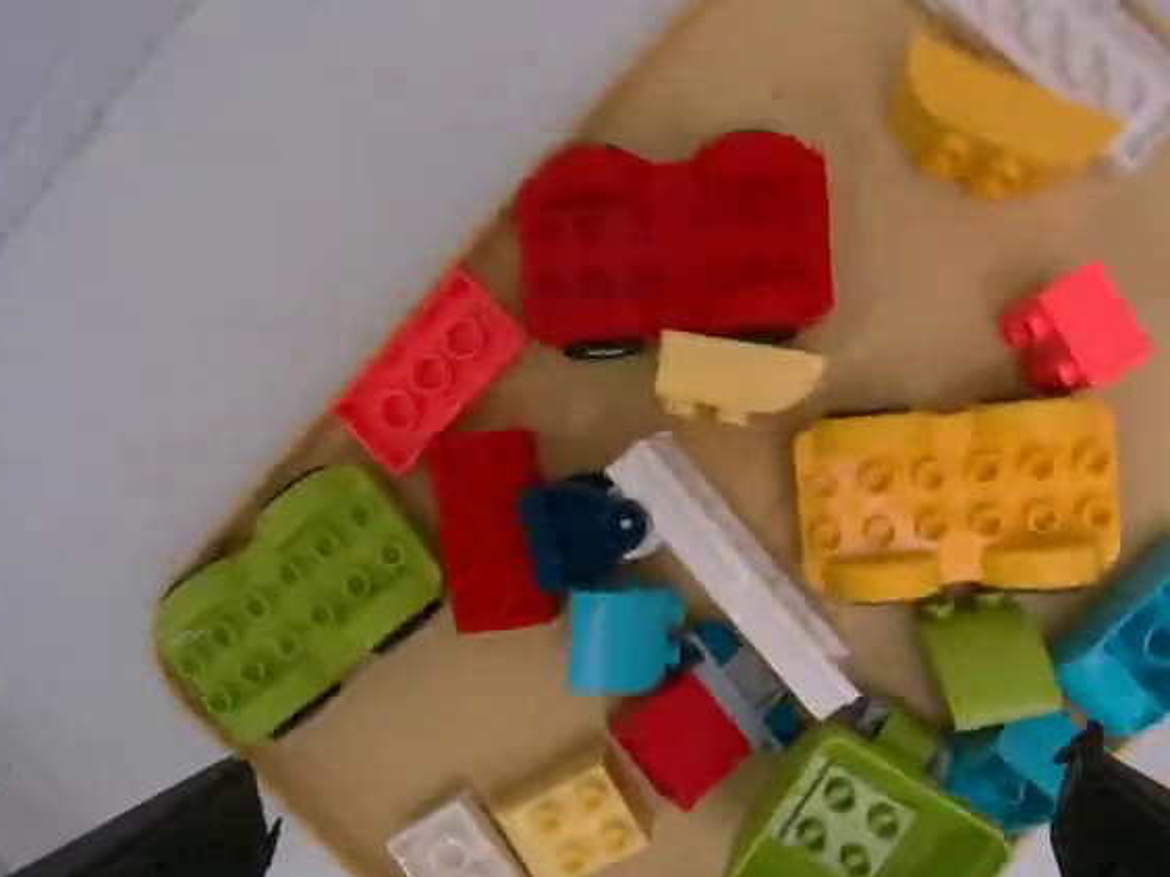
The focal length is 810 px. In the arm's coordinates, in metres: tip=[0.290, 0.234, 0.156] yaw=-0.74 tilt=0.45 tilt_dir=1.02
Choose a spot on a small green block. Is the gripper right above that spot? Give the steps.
Small green block: at (992, 660)
Spot straight below the gripper: (708, 601)
Offset right in the image ~ 0.088 m
Offset up in the image ~ -0.016 m
Image right, in the arm's axes = (cos(yaw), sin(yaw)) = (cos(-0.74), sin(-0.74)) = (0.738, -0.674)
Image up, in the arm's axes = (-sin(yaw), cos(yaw)) = (0.674, 0.738)
Move = offset right * image right + offset up * image up = 0.088 * (0.738, -0.674) + (-0.016) * (0.674, 0.738) = (0.054, -0.071) m
New position = tip + move = (0.290, 0.234) + (0.054, -0.071) = (0.344, 0.163) m
Length of the move = sqrt(0.054**2 + (-0.071)**2) = 0.089 m
Lined up (within 0.02 m)? 0.089 >= 0.02, so no
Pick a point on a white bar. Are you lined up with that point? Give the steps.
White bar: at (731, 575)
Spot straight below the gripper: (708, 601)
Offset right in the image ~ 0.008 m
Offset up in the image ~ 0.012 m
Image right, in the arm's axes = (cos(yaw), sin(yaw)) = (cos(-0.74), sin(-0.74)) = (0.738, -0.674)
Image up, in the arm's axes = (-sin(yaw), cos(yaw)) = (0.674, 0.738)
Move = offset right * image right + offset up * image up = 0.008 * (0.738, -0.674) + 0.012 * (0.674, 0.738) = (0.014, 0.003) m
New position = tip + move = (0.290, 0.234) + (0.014, 0.003) = (0.304, 0.237) m
Length of the move = sqrt(0.014**2 + 0.003**2) = 0.014 m
Lined up (within 0.02 m)? 0.014 < 0.02, so yes
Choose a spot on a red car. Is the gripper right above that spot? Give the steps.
Red car: at (677, 237)
Spot straight below the gripper: (708, 601)
Offset right in the image ~ -0.007 m
Offset up in the image ~ 0.113 m
Image right, in the arm's axes = (cos(yaw), sin(yaw)) = (cos(-0.74), sin(-0.74)) = (0.738, -0.674)
Image up, in the arm's axes = (-sin(yaw), cos(yaw)) = (0.674, 0.738)
Move = offset right * image right + offset up * image up = -0.007 * (0.738, -0.674) + 0.113 * (0.674, 0.738) = (0.071, 0.088) m
New position = tip + move = (0.290, 0.234) + (0.071, 0.088) = (0.361, 0.322) m
Length of the move = sqrt(0.071**2 + 0.088**2) = 0.113 m
Lined up (within 0.02 m)? 0.113 >= 0.02, so no
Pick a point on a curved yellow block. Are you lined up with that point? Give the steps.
Curved yellow block: at (992, 115)
Spot straight below the gripper: (708, 601)
Offset right in the image ~ 0.084 m
Offset up in the image ~ 0.143 m
Image right, in the arm's axes = (cos(yaw), sin(yaw)) = (cos(-0.74), sin(-0.74)) = (0.738, -0.674)
Image up, in the arm's axes = (-sin(yaw), cos(yaw)) = (0.674, 0.738)
Move = offset right * image right + offset up * image up = 0.084 * (0.738, -0.674) + 0.143 * (0.674, 0.738) = (0.158, 0.049) m
New position = tip + move = (0.290, 0.234) + (0.158, 0.049) = (0.448, 0.283) m
Length of the move = sqrt(0.158**2 + 0.049**2) = 0.165 m
Lined up (within 0.02 m)? 0.165 >= 0.02, so no
